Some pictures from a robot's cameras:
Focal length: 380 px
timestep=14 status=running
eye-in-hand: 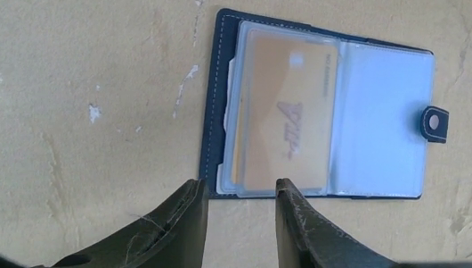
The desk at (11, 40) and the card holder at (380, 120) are 205 millimeters apart.
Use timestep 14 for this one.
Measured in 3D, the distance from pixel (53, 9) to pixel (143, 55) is 45 millimeters.
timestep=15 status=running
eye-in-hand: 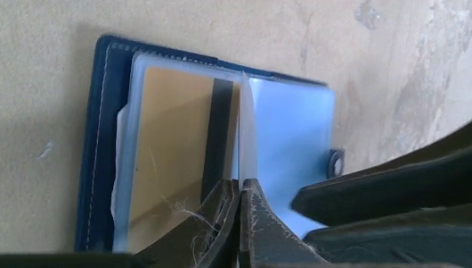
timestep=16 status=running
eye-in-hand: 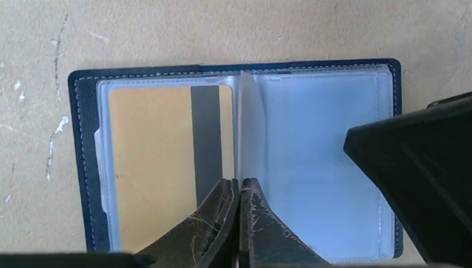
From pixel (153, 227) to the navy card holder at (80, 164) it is 45 millimeters.
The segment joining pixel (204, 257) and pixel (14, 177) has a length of 141 millimeters.
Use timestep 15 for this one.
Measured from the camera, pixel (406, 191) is 167 millimeters away.
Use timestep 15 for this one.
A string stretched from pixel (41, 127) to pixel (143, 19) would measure 56 millimeters.
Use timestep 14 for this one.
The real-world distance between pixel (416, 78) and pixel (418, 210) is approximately 100 millimeters.
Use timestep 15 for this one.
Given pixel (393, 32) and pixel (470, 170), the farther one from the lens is pixel (393, 32).
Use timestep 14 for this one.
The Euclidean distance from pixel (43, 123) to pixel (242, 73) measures 101 millimeters.
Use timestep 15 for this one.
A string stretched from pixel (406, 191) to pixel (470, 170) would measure 28 millimeters.
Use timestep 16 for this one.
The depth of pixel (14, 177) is 180 millimeters.
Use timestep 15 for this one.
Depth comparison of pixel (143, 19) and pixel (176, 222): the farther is pixel (176, 222).
